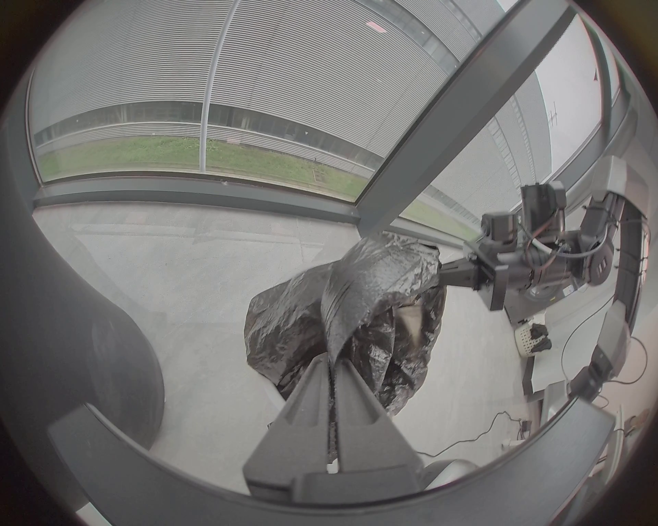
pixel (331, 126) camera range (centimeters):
44.9
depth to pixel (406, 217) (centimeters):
91.2
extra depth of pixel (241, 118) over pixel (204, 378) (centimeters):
9.0
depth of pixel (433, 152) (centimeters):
42.1
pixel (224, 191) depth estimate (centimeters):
48.1
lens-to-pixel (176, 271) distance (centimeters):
35.1
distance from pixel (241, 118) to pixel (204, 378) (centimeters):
62.8
